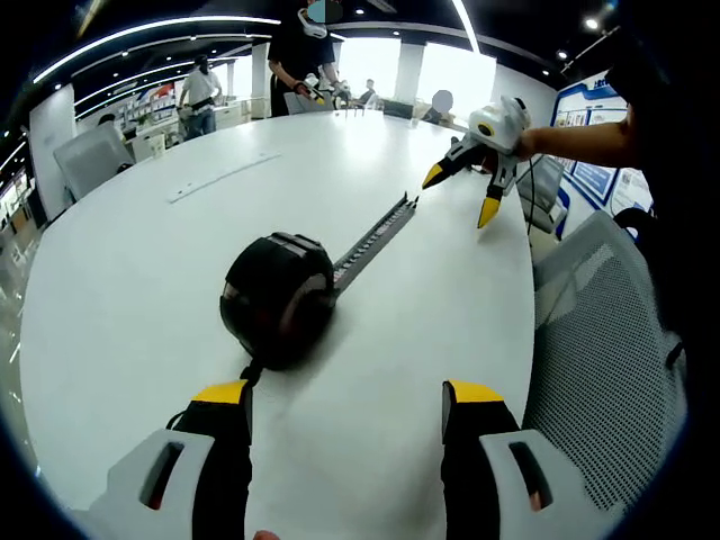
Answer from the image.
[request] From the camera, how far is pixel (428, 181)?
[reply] 34.8 cm, roughly.
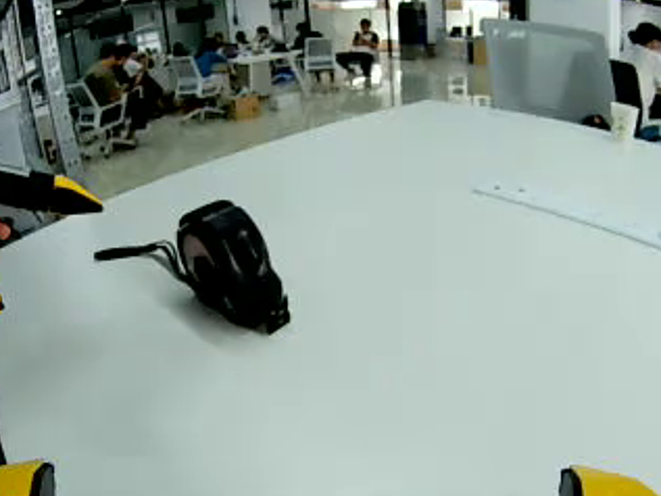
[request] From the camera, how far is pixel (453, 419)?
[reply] 23.0 cm, roughly.
